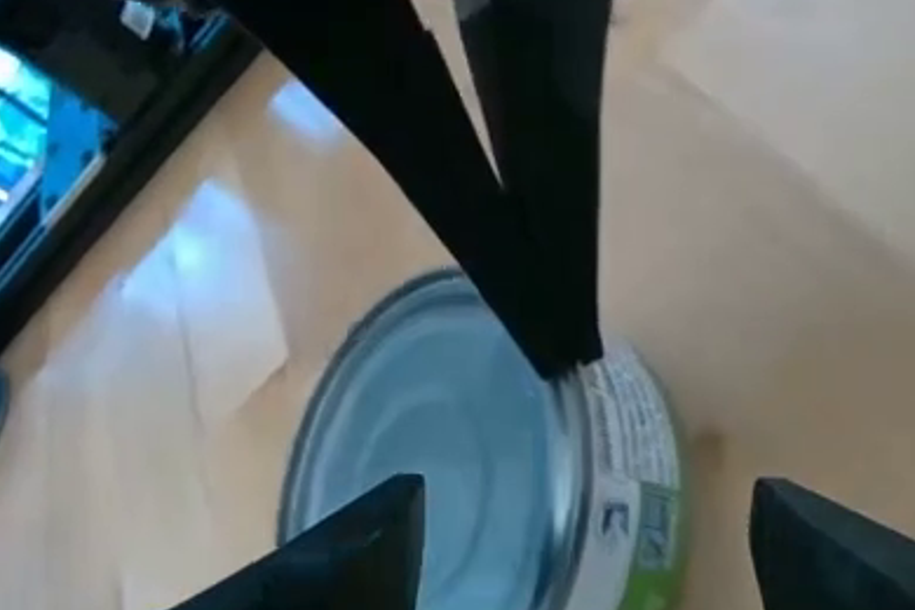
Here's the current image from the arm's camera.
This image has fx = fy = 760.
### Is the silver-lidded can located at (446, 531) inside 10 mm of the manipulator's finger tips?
nope

